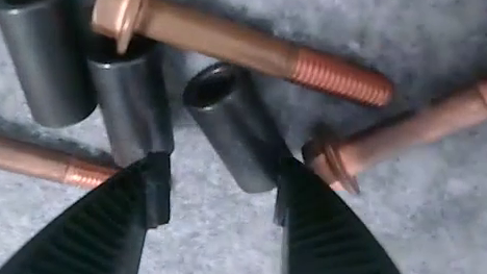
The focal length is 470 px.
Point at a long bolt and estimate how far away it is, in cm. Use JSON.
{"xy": [230, 50], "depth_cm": 11.1}
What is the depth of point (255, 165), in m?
0.123
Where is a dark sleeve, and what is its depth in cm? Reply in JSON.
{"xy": [236, 124], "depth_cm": 11.7}
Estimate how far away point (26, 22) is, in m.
0.106
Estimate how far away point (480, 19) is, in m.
0.111
